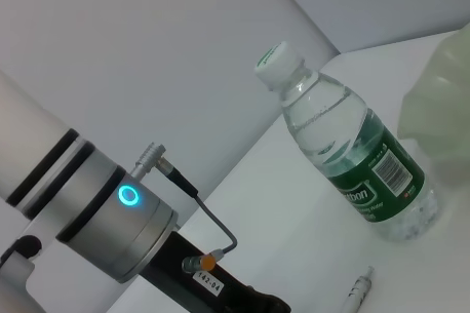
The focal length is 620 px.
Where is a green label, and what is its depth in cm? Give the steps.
Position in the image: (383, 185)
Edges: (353, 205), (409, 155)
Apparent size = √((409 - 353)² + (205 - 155)²) = 75 px
True size ≈ 5.6 cm
Distance from the camera = focal length · true size / apparent size = 620 · 5.6 / 75 = 46.3 cm
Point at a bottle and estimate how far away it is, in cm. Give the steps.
Position in the image: (333, 126)
Edges: (266, 52), (425, 230)
Apparent size = √((425 - 266)² + (230 - 52)²) = 239 px
True size ≈ 18.0 cm
Distance from the camera = focal length · true size / apparent size = 620 · 18.0 / 239 = 46.7 cm
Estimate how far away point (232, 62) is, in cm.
89.2
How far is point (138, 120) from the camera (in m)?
0.86
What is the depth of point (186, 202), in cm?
91.1
